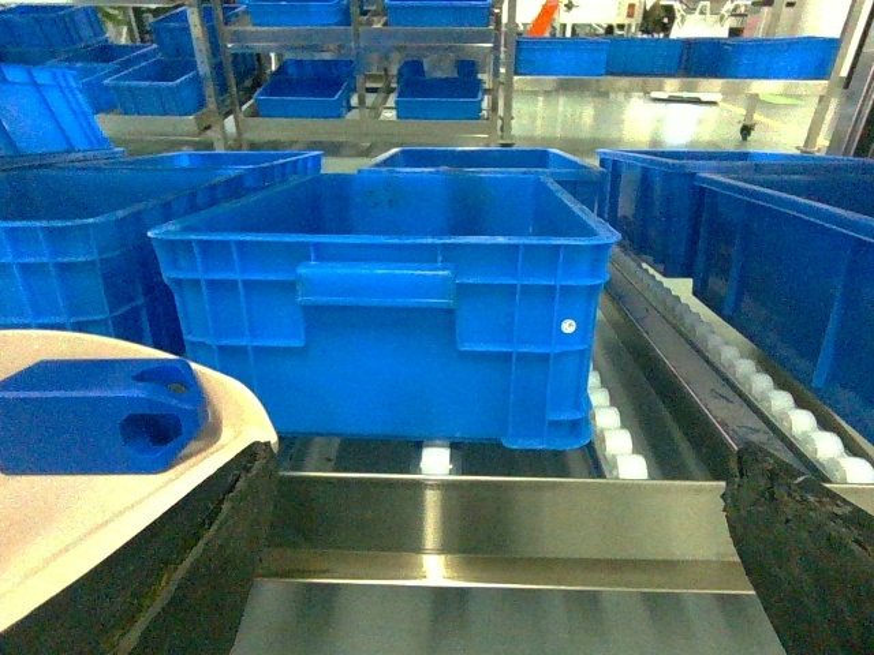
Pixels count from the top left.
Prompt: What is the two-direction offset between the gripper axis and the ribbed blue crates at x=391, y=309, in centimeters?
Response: left 5.1, down 10.0

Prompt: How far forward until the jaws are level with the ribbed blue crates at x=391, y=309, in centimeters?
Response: 25.7

